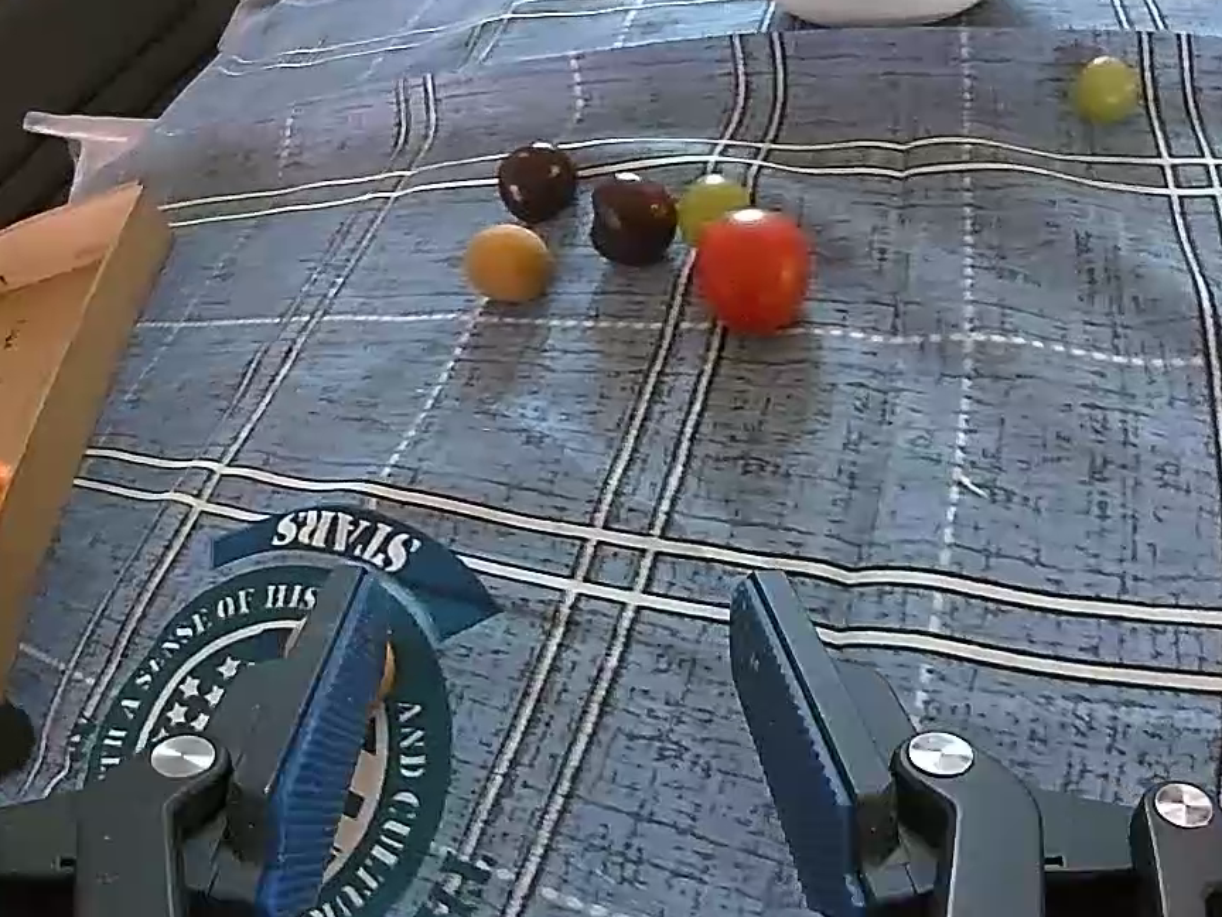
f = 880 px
How far from the camera would you say the green grape at (1110, 82) is?
I'd estimate 23.4cm.
Check whether the width of the red tomato at (750, 268) is under 5cm. Answer yes or no.
Yes
What's the distance from my viewpoint to the blue checked cloth?
About 16.2cm from the camera.
What is the depth value of the red tomato at (750, 268)?
It's about 22.7cm away.
Length of the straight line joining the green grape at (1110, 82) and the red tomato at (750, 268)?
Close to 14.9cm.
